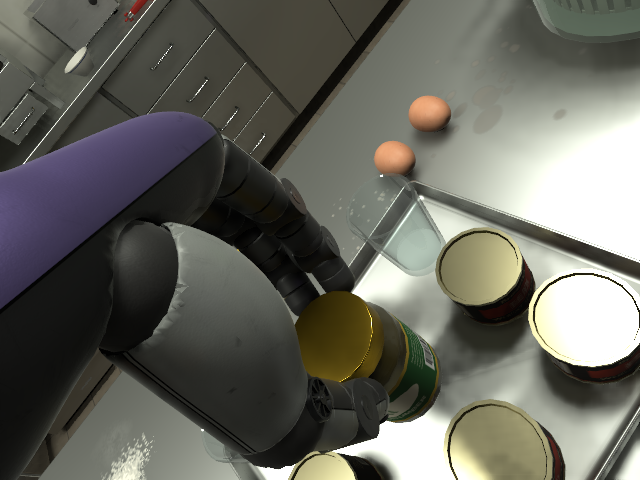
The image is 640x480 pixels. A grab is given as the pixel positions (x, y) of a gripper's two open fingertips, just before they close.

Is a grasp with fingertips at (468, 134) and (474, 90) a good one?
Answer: No

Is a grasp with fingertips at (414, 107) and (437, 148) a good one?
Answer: Yes

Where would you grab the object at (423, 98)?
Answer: [[435, 145], [442, 97]]

